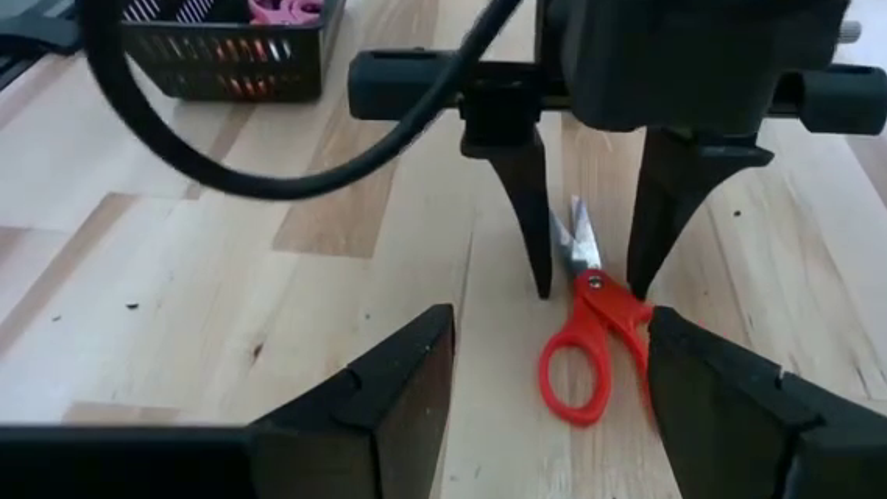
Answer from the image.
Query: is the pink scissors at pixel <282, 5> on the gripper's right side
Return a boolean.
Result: false
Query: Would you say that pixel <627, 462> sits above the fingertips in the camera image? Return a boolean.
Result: false
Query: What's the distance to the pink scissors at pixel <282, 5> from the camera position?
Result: 345 millimetres
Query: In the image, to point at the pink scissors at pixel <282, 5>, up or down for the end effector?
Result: up
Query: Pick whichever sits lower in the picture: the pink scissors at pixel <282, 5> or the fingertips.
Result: the fingertips
